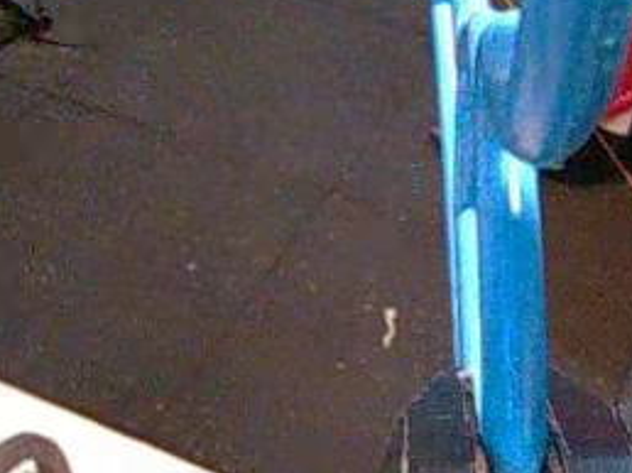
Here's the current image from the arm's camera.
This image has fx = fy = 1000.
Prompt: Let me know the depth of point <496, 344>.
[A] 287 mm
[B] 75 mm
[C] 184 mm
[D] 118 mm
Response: [B] 75 mm

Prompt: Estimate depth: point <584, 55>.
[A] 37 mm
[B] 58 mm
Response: [B] 58 mm

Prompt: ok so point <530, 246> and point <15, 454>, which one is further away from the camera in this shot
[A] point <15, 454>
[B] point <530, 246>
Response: [A] point <15, 454>

